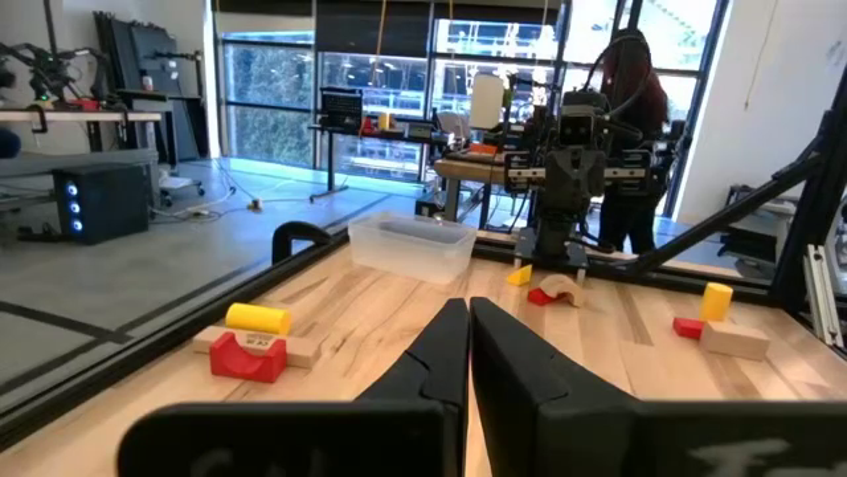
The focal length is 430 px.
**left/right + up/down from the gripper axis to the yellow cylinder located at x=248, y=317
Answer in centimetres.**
20 cm left, 17 cm down.

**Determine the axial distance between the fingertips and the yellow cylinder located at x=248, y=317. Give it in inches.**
Approx. 12 in.

